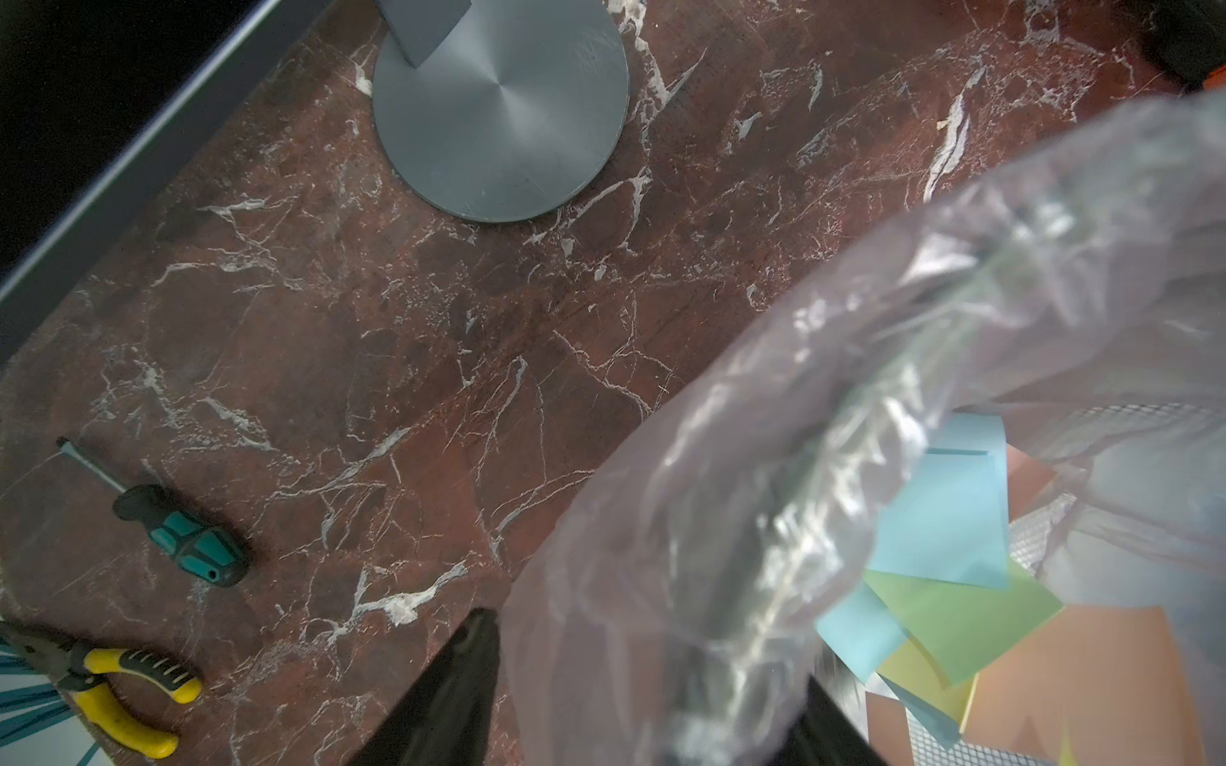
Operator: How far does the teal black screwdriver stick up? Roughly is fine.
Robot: ~3 centimetres
